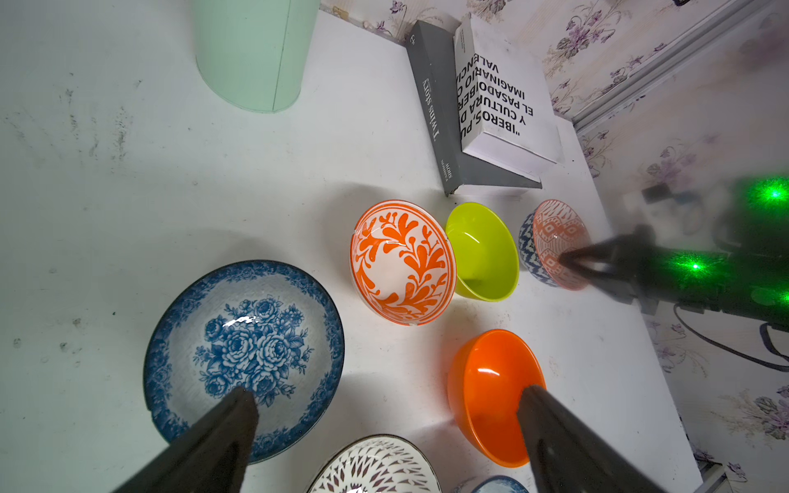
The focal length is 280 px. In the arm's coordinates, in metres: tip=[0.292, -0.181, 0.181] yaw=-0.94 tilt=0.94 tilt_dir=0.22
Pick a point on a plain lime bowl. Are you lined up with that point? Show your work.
Plain lime bowl: pixel (478, 233)
Spot straight below the gripper: (297, 374)
Error right in the picture ≈ 0.211 m
Error up in the picture ≈ 0.153 m
Picture right, in the arm's axes = (cos(yaw), sin(yaw)) = (cos(-0.94), sin(-0.94)) = (0.590, -0.808)
Picture up, in the arm's axes = (-sin(yaw), cos(yaw)) = (0.808, 0.590)
Move = error right × picture right + error up × picture up = 0.211 × (0.590, -0.808) + 0.153 × (0.808, 0.590) = (0.248, -0.080) m
Target = tip + move = (0.292, -0.181) + (0.248, -0.080) = (0.540, -0.261) m
Distance to move = √(0.248² + (-0.080)²) = 0.261 m
Lined up (within 0.02 m)? 0.261 ≥ 0.02, so no
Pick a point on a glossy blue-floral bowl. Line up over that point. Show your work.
Glossy blue-floral bowl: pixel (250, 329)
Spot straight below the gripper: (297, 374)
Error right in the picture ≈ -0.039 m
Error up in the picture ≈ 0.032 m
Picture right, in the arm's axes = (cos(yaw), sin(yaw)) = (cos(-0.94), sin(-0.94)) = (0.590, -0.808)
Picture up, in the arm's axes = (-sin(yaw), cos(yaw)) = (0.808, 0.590)
Move = error right × picture right + error up × picture up = -0.039 × (0.590, -0.808) + 0.032 × (0.808, 0.590) = (0.003, 0.050) m
Target = tip + move = (0.292, -0.181) + (0.003, 0.050) = (0.295, -0.131) m
Distance to move = √(0.003² + 0.050²) = 0.050 m
Lined up to begin with (within 0.02 m)? 0.050 ≥ 0.02, so no
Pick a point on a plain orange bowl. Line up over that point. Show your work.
Plain orange bowl: pixel (494, 368)
Spot straight below the gripper: (297, 374)
Error right in the picture ≈ 0.213 m
Error up in the picture ≈ 0.000 m
Picture right, in the arm's axes = (cos(yaw), sin(yaw)) = (cos(-0.94), sin(-0.94)) = (0.590, -0.808)
Picture up, in the arm's axes = (-sin(yaw), cos(yaw)) = (0.808, 0.590)
Move = error right × picture right + error up × picture up = 0.213 × (0.590, -0.808) + 0.000 × (0.808, 0.590) = (0.126, -0.172) m
Target = tip + move = (0.292, -0.181) + (0.126, -0.172) = (0.418, -0.353) m
Distance to move = √(0.126² + (-0.172)²) = 0.213 m
Lined up to begin with (within 0.02 m)? 0.213 ≥ 0.02, so no
